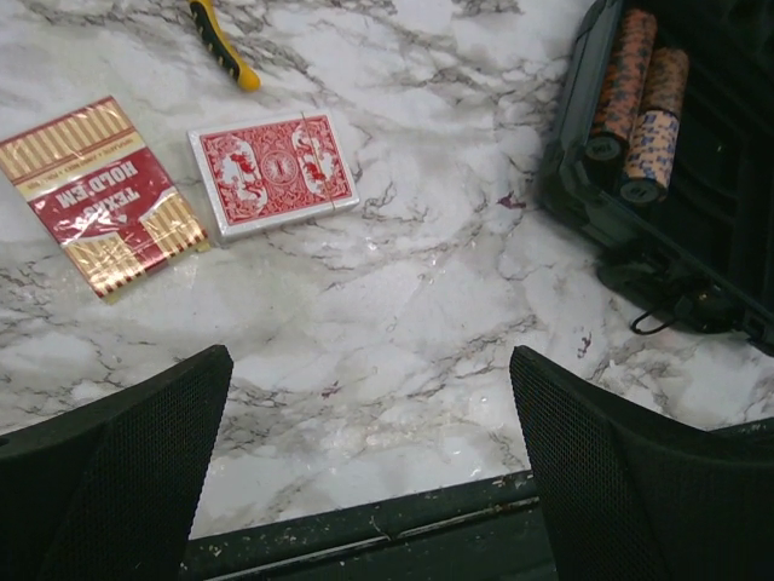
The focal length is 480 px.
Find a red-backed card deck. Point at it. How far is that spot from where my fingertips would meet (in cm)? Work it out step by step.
Where the fingertips would meet: pixel (369, 356), depth ≈ 14.9 cm
Red-backed card deck: pixel (275, 171), depth ≈ 28.8 cm
Forward = object depth - fingertip depth = 28.8 - 14.9 = 13.9 cm
Right of the fingertips ≈ -6.4 cm
Down from the fingertips ≈ -9.5 cm
Distance = √(forward² + right² + down²) = √(13.9² + (-6.4)² + (-9.5)²) = 18.0 cm
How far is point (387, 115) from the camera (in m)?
0.342
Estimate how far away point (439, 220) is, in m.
0.351
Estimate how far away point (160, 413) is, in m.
0.104
